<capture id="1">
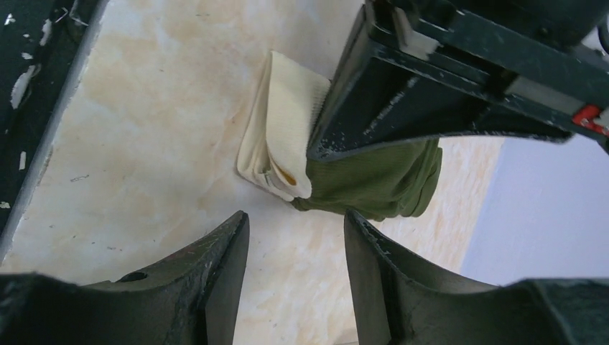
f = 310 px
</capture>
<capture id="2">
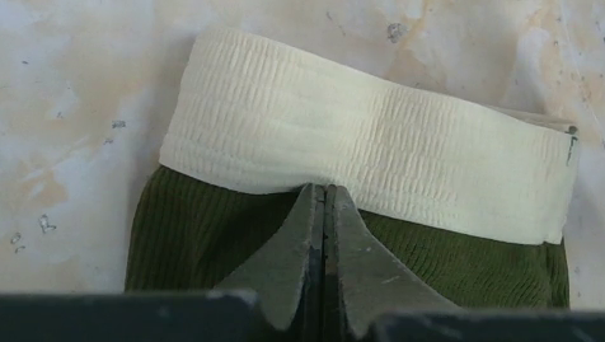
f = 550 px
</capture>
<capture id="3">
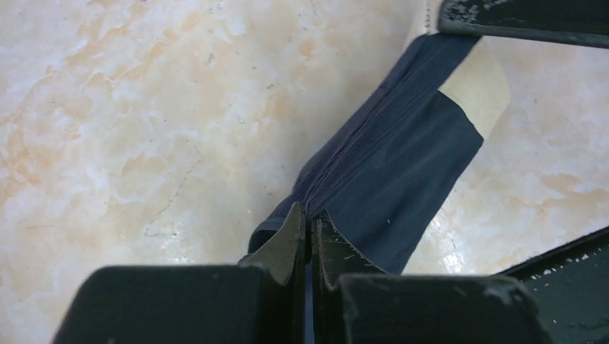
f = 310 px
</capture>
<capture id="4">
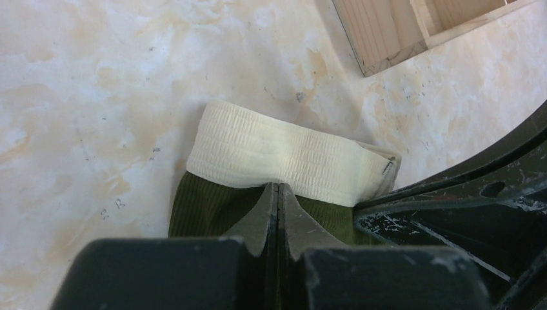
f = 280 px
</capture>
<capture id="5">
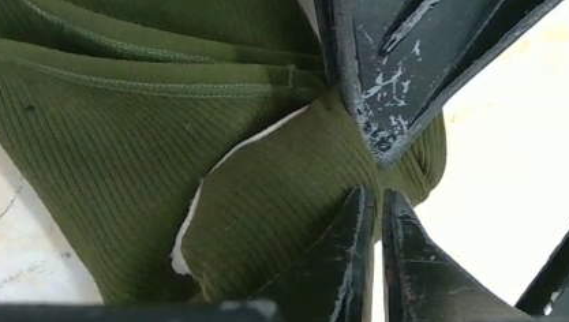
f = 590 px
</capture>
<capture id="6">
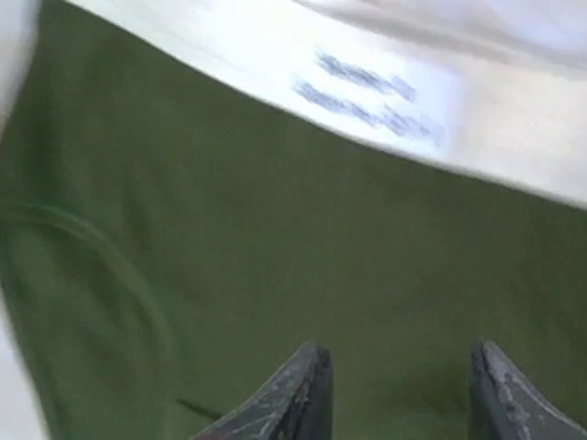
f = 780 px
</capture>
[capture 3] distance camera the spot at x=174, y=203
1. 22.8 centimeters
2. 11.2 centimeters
1
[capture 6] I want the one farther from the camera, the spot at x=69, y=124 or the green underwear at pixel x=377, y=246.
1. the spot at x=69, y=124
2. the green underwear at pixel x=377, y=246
1
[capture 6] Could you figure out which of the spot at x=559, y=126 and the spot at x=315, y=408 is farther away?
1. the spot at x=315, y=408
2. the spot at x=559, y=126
2
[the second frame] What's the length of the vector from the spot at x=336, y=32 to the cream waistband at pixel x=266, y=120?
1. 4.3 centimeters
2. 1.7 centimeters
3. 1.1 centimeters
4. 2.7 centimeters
1
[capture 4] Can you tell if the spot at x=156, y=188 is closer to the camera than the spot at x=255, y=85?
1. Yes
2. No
1
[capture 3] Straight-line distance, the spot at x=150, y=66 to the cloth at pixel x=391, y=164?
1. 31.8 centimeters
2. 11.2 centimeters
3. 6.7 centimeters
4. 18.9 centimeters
4
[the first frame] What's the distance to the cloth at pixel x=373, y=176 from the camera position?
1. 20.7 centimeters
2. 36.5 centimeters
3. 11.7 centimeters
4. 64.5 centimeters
1
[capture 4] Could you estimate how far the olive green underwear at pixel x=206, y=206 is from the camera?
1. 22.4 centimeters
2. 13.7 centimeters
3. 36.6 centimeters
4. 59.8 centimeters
2
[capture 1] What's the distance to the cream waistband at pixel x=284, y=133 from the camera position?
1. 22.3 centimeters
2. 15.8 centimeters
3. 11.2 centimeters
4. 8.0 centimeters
2
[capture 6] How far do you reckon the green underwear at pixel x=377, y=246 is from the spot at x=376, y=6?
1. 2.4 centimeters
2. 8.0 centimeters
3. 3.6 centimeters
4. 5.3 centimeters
2
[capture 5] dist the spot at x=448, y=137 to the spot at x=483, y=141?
1.5 centimeters
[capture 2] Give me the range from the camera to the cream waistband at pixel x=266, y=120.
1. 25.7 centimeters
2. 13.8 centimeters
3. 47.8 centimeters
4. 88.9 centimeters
2
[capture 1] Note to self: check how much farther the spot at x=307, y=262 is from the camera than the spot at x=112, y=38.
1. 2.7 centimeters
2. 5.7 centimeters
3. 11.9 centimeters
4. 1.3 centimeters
3
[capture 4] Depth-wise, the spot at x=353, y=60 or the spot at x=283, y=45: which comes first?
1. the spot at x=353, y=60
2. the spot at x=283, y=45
2
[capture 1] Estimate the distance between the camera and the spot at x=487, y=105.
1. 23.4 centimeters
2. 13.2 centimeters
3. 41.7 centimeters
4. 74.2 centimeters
2
